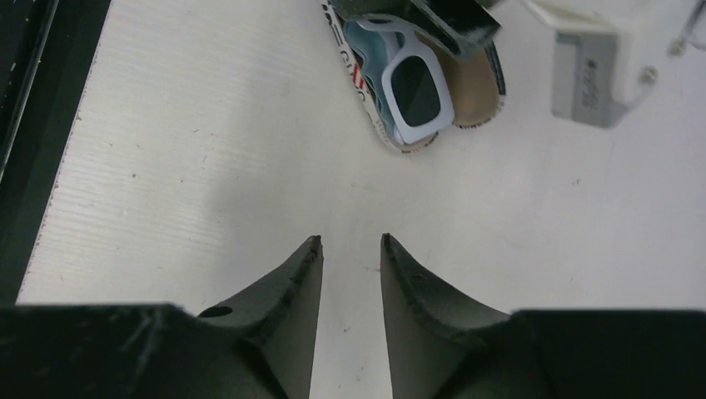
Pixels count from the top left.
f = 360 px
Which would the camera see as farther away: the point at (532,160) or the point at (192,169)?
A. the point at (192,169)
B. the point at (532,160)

B

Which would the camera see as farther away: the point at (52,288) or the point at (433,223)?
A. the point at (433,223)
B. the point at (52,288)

A

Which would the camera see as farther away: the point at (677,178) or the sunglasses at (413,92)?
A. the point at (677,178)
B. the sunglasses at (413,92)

A

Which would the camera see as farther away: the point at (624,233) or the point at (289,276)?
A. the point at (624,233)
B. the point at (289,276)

A

